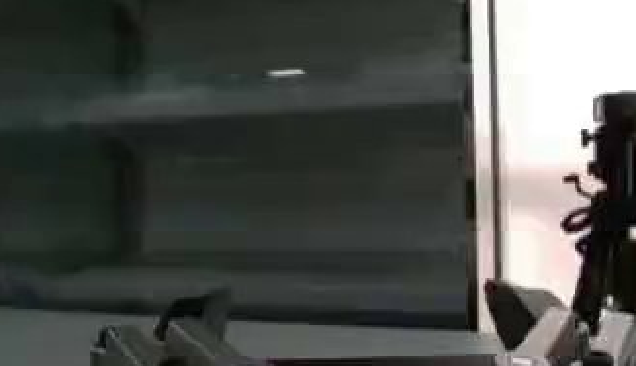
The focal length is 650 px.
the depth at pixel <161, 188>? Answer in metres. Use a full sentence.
The camera sees pixel <161, 188> at a depth of 1.689 metres.
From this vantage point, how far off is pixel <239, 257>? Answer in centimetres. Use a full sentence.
In this image, the depth of pixel <239, 257> is roughly 150.3 centimetres.
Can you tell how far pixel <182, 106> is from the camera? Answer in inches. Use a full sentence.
The distance between the lens and pixel <182, 106> is 49.0 inches.
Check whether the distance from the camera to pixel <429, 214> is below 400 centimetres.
Yep
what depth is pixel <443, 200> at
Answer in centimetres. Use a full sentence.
The z-distance from the camera to pixel <443, 200> is 145.1 centimetres.
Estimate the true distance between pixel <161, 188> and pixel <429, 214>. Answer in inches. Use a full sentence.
Pixel <161, 188> and pixel <429, 214> are 27.3 inches apart.
